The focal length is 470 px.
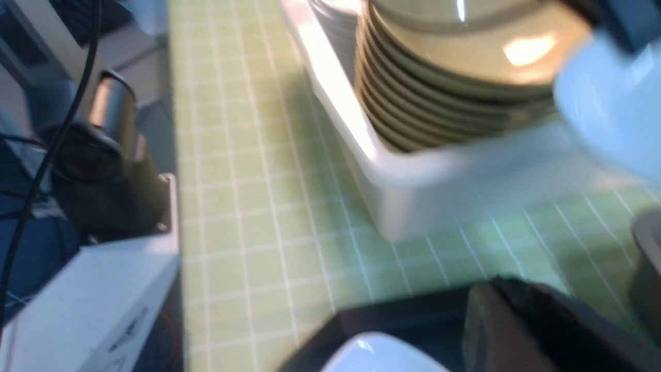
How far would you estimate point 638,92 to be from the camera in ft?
0.852

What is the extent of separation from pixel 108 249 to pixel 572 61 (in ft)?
1.535

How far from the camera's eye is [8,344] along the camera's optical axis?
0.482 meters

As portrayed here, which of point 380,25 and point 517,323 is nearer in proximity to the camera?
point 517,323

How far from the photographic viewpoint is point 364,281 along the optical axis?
0.477 meters

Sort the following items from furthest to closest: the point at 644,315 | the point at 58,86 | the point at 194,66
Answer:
the point at 194,66
the point at 644,315
the point at 58,86

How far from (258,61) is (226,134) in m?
0.158

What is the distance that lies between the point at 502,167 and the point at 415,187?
80 millimetres

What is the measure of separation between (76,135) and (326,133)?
30.1cm

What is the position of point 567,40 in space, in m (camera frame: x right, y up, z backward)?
(0.209, 0.142, -0.434)

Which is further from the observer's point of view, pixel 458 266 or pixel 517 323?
pixel 458 266

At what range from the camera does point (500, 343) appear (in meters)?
0.085

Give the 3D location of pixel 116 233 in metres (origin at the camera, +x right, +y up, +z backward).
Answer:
(-0.234, -0.041, -0.494)

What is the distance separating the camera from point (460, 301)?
43.1 cm

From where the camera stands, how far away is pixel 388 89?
43.4cm

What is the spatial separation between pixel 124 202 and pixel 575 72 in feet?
1.323

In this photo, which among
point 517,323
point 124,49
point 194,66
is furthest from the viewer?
point 124,49

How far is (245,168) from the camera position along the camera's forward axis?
57.0 centimetres

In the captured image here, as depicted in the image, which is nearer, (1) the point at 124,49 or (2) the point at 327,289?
(2) the point at 327,289

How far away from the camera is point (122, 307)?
49.6 centimetres

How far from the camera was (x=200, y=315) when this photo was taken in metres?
0.453

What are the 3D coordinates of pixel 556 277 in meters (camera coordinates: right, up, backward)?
(0.222, -0.085, -0.481)

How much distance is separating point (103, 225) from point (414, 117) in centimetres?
33.0
